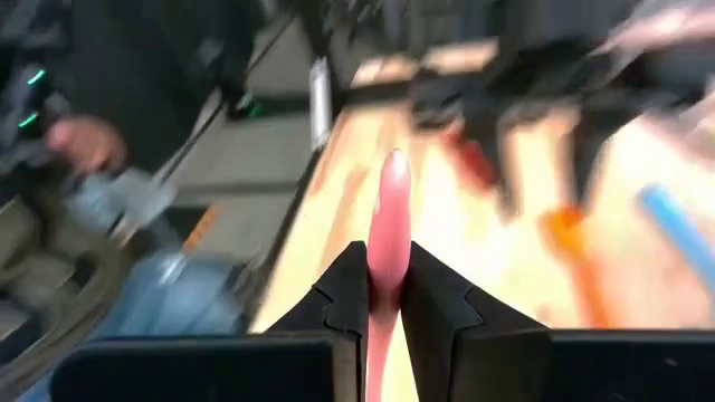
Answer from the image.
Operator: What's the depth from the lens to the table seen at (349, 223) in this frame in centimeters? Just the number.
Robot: 51.5
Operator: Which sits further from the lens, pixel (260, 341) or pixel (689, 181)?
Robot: pixel (689, 181)
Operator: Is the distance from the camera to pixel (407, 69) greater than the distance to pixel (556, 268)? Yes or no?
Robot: yes
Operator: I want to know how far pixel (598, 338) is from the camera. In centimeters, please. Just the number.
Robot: 3.6
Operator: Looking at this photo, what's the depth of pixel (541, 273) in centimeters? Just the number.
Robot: 38.9
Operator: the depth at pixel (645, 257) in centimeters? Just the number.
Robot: 37.0
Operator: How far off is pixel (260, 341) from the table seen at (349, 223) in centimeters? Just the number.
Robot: 48.1
